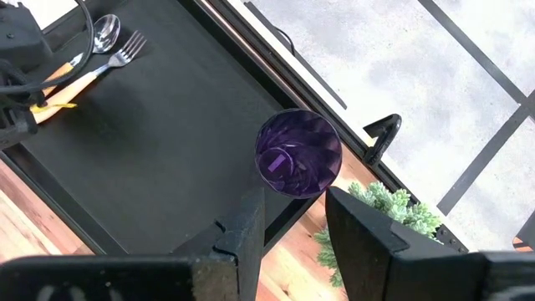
1. If this shot were displayed unmirrored, unlike a selfie preview, is the fork at x=58, y=101 on the left or right of the plant at x=415, y=216?
left
2. With pixel x growing to the right, is the gripper's x-coordinate smaller or larger than the plant at x=415, y=216's in the camera image?
smaller
3. To get the fork at x=58, y=101 more centred, should the arm rotate the camera a bit right?
no
